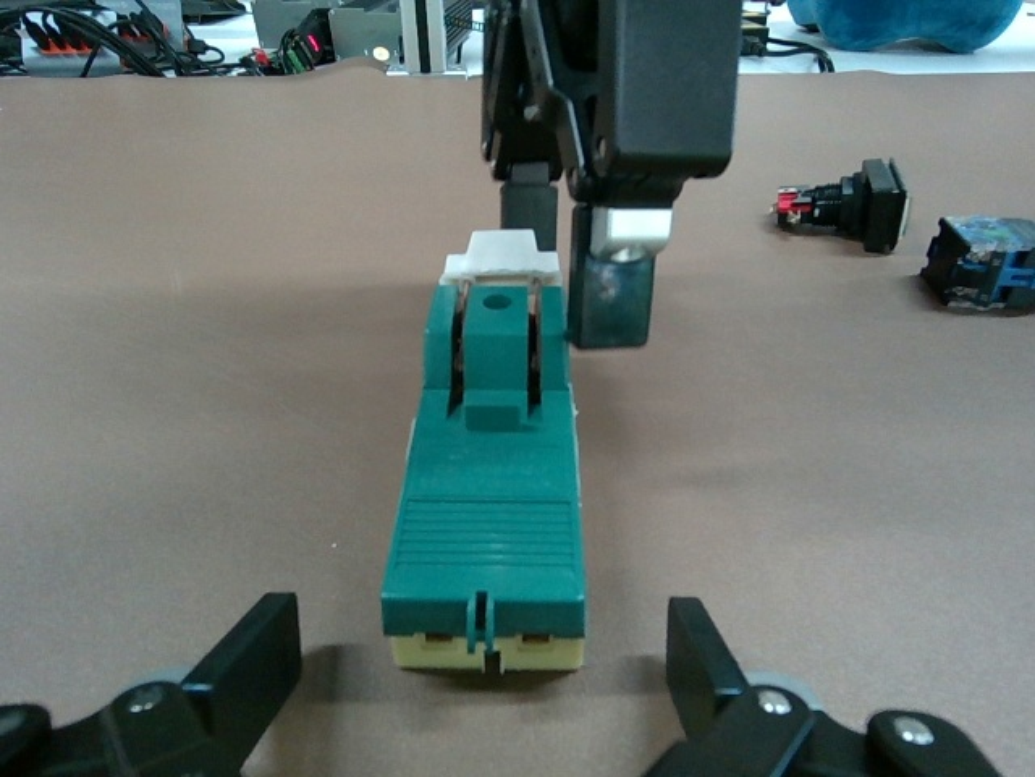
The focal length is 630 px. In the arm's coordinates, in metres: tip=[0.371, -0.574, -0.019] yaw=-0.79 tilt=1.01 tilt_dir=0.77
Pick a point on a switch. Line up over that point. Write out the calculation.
Switch: at (484, 502)
Where the gripper would land: (483, 632)
Offset right in the picture ≈ 0.001 m
Offset up in the picture ≈ 0.011 m
Picture right, in the arm's axes = (cos(yaw), sin(yaw)) = (cos(-0.79), sin(-0.79)) = (0.704, -0.710)
Picture up, in the arm's axes = (-sin(yaw), cos(yaw)) = (0.710, 0.704)
Move = offset right × picture right + offset up × picture up = 0.001 × (0.704, -0.710) + 0.011 × (0.710, 0.704) = (0.009, 0.007) m
New position = tip + move = (0.371, -0.574) + (0.009, 0.007) = (0.380, -0.567) m
Length of the move = √(0.009² + 0.007²) = 0.011 m
Already lined up (within 0.02 m)? 0.011 < 0.02, so yes
